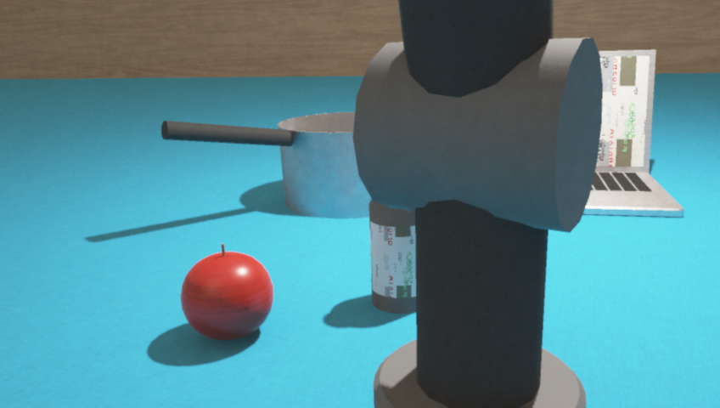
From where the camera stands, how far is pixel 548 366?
0.376 metres

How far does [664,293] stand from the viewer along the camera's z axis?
1.809 ft

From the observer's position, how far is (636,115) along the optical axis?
93.7 cm

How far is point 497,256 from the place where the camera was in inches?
12.12

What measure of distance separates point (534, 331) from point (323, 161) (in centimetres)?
49.3

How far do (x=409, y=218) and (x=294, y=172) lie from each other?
13.50 inches

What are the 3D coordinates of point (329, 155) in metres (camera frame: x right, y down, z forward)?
(-0.039, -0.063, 0.781)

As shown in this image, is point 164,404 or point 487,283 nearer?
point 487,283

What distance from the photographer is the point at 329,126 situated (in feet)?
3.145

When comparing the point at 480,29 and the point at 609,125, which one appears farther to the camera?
the point at 609,125

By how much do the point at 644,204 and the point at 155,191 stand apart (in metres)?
0.724

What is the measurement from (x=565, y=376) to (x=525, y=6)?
0.722 feet

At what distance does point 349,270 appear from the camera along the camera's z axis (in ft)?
2.065

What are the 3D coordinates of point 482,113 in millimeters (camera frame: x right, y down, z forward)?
(56, -41, 277)

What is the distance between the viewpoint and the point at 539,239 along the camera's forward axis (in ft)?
1.036

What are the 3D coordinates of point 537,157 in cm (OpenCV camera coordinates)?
(7.7, -2.0, 26.6)

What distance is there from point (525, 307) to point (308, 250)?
399mm

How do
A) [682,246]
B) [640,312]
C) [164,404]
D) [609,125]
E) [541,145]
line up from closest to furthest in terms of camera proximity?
[541,145]
[164,404]
[640,312]
[682,246]
[609,125]

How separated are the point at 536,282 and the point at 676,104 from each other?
66.54 inches

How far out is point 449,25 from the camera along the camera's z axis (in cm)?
27.0

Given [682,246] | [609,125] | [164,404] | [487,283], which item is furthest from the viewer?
[609,125]

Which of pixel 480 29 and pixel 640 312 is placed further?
pixel 640 312

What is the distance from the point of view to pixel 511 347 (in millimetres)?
323
